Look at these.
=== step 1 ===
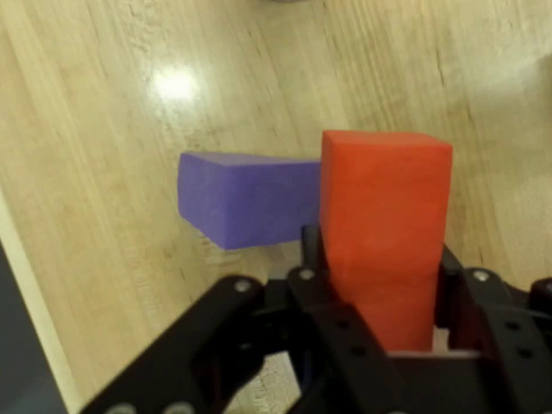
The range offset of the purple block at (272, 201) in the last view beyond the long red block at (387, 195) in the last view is 6.6 cm.
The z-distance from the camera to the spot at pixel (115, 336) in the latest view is 28.7 cm.
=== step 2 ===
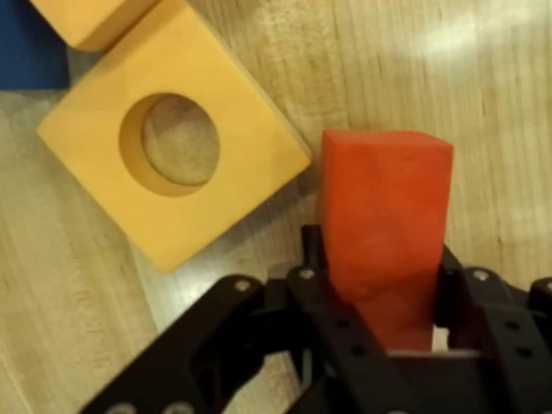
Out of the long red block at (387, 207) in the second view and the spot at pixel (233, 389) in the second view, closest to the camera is the spot at pixel (233, 389) in the second view.
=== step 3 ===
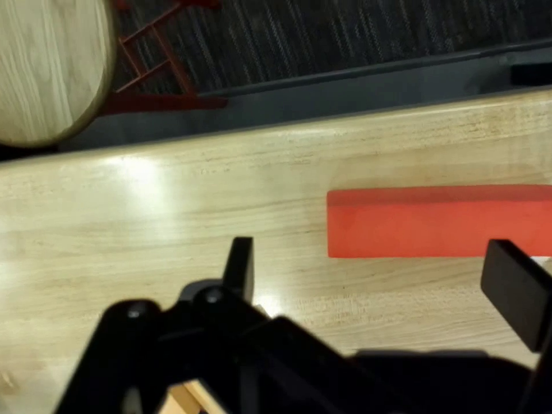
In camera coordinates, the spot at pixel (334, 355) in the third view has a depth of 8.6 cm.
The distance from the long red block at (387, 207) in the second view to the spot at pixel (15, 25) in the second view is 13.4 cm.
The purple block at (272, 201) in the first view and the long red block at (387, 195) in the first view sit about 7.5 cm from each other.
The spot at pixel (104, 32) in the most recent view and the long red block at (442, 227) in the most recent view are 59.1 cm apart.
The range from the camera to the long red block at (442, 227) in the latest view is 25.9 cm.
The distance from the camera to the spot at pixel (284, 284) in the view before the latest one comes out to 12.7 cm.
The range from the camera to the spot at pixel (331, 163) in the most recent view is 29.7 cm.
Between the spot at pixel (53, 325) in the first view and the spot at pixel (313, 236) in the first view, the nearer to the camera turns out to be the spot at pixel (313, 236) in the first view.
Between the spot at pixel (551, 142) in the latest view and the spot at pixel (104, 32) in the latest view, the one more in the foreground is the spot at pixel (551, 142) in the latest view.
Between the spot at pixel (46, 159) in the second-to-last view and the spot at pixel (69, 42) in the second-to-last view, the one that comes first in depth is the spot at pixel (69, 42) in the second-to-last view.
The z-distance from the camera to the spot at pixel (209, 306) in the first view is 10.8 cm.
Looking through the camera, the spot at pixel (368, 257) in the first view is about 13.0 cm away.
